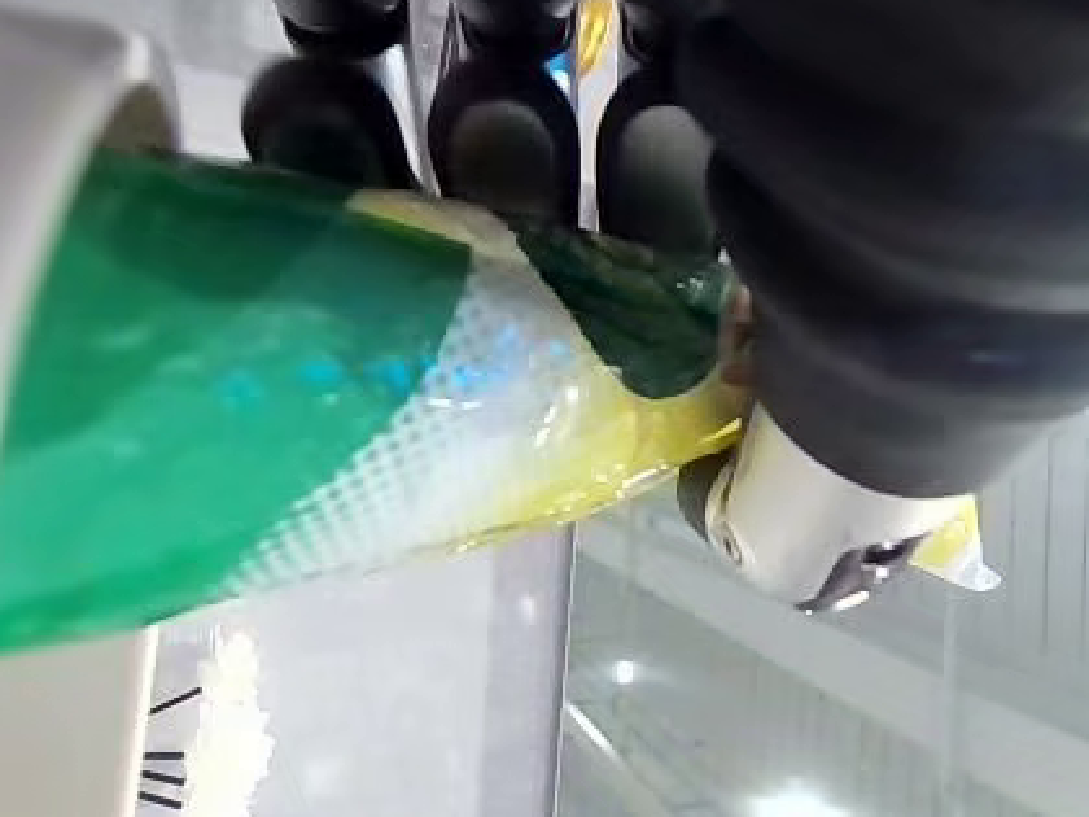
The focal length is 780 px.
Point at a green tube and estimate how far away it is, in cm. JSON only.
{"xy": [286, 377], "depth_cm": 5.9}
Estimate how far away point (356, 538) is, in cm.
6.9
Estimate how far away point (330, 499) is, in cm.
6.3
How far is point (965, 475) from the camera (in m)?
0.08
